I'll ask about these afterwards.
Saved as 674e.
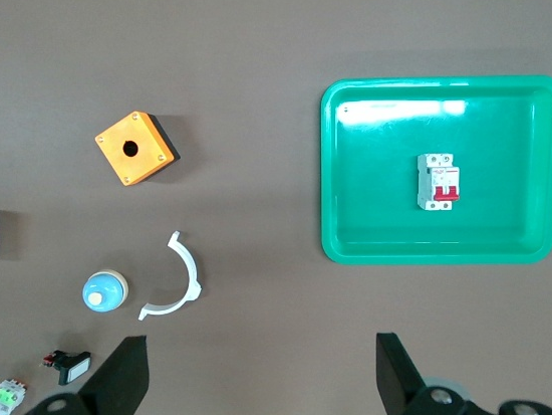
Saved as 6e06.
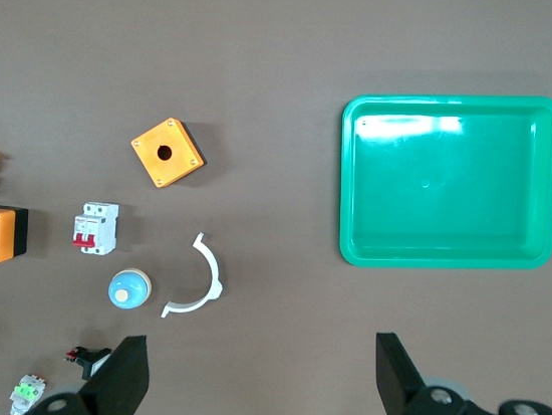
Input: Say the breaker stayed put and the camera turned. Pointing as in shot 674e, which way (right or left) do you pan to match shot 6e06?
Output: right
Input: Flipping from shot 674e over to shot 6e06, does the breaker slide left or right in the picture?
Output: left
